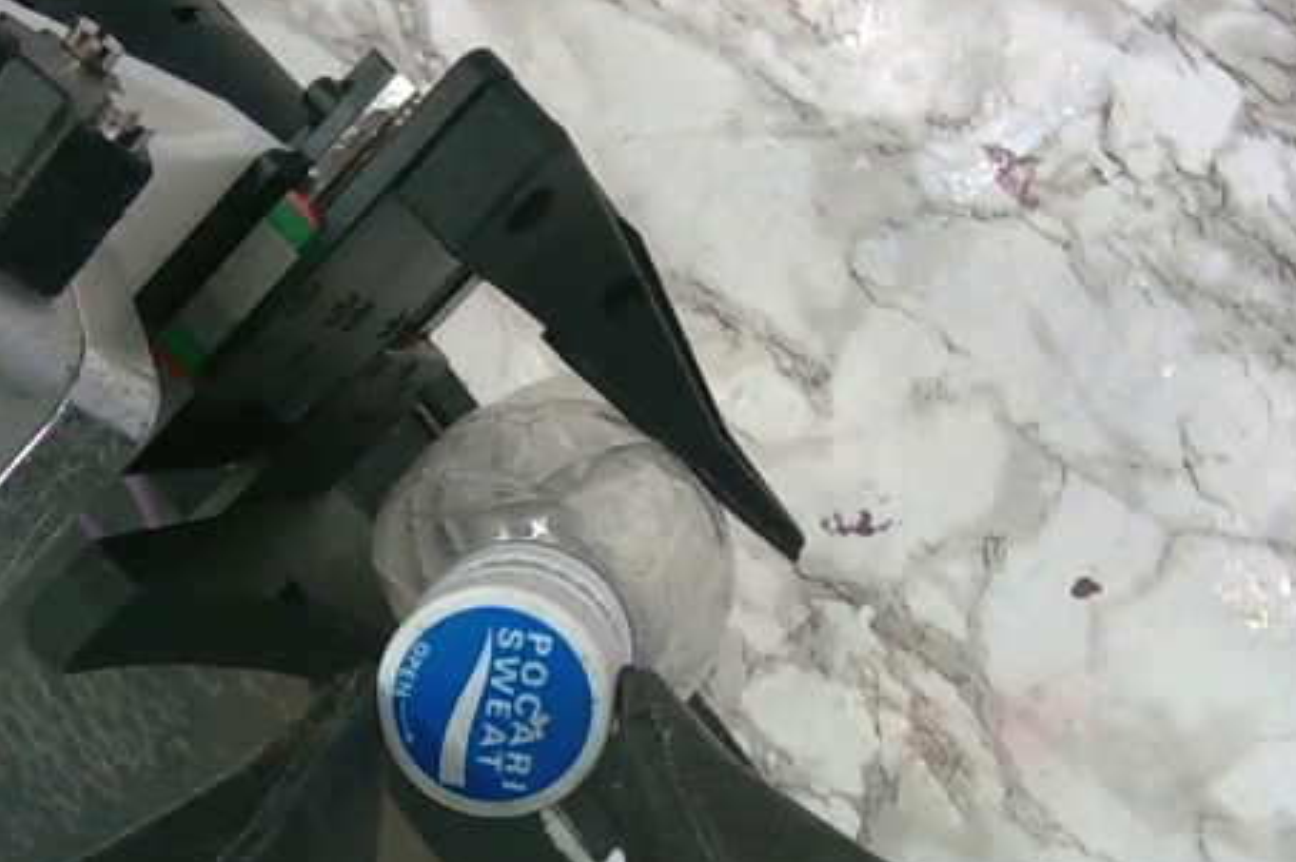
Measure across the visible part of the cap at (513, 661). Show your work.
Physical size: about 3.8 cm
Endpoints: (443, 803), (568, 553)
Apparent size = sqrt((568 - 443)^2 + (803 - 553)^2) = 280 px
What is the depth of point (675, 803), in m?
0.10
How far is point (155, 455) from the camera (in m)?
0.19
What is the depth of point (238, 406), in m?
0.19
